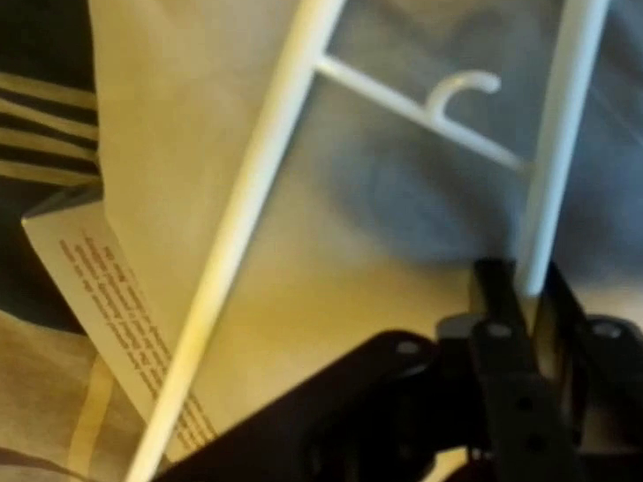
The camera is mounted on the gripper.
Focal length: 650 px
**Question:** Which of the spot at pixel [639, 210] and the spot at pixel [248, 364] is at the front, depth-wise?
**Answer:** The spot at pixel [639, 210]

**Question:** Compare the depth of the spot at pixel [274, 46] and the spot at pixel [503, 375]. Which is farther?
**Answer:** The spot at pixel [274, 46]

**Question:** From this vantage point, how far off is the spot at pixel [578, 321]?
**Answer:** Approx. 127 millimetres

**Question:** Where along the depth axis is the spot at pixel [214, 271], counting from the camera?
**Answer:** Approx. 182 millimetres

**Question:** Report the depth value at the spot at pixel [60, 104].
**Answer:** Approx. 223 millimetres

